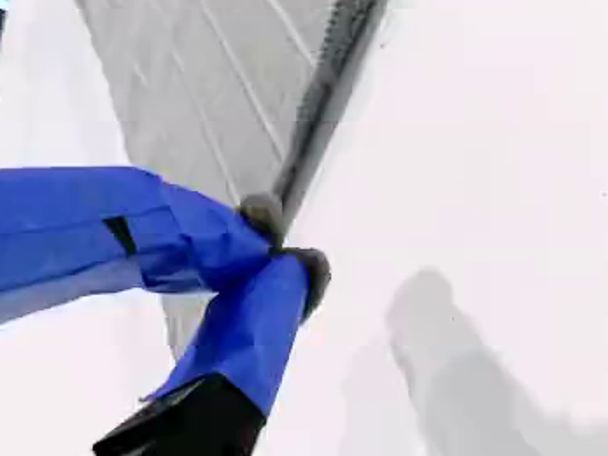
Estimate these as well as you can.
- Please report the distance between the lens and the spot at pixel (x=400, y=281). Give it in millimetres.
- I'd estimate 141 mm.
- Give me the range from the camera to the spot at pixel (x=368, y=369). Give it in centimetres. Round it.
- The depth is 15 cm.
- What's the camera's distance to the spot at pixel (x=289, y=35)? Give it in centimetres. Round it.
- Approximately 18 cm.
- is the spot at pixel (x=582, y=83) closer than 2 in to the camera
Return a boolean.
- False
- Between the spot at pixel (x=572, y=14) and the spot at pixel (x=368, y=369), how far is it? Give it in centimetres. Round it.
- ~7 cm
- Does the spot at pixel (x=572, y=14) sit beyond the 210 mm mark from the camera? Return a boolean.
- False
